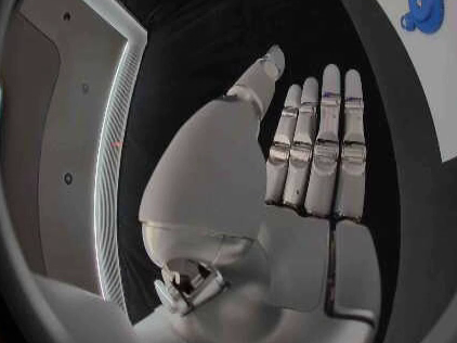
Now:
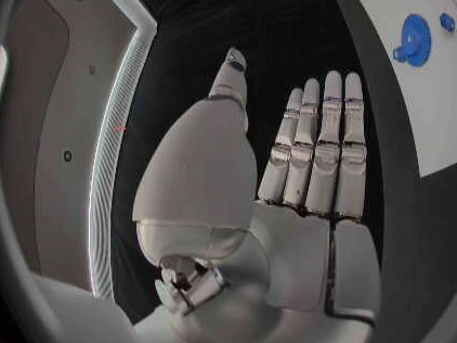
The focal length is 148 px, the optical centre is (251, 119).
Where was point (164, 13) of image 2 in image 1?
[153, 21]
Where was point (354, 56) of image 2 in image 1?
[354, 37]
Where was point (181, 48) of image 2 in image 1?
[172, 53]
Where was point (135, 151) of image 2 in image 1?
[135, 164]
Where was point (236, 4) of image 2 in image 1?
[225, 1]
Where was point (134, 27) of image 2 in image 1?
[125, 39]
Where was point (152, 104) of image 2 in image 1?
[147, 115]
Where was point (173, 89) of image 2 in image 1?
[168, 96]
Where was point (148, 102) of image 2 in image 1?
[144, 113]
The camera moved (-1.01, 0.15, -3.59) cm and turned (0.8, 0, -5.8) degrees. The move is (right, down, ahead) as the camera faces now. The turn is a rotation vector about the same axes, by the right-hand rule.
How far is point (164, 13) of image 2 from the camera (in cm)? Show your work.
Match in image 1: (153, 21)
Lens distortion: too large to triangulate
Depth by eye ≈ 161.3 cm
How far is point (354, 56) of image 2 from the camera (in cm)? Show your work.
Match in image 1: (354, 37)
Lens distortion: too large to triangulate
Depth by eye ≈ 58.0 cm
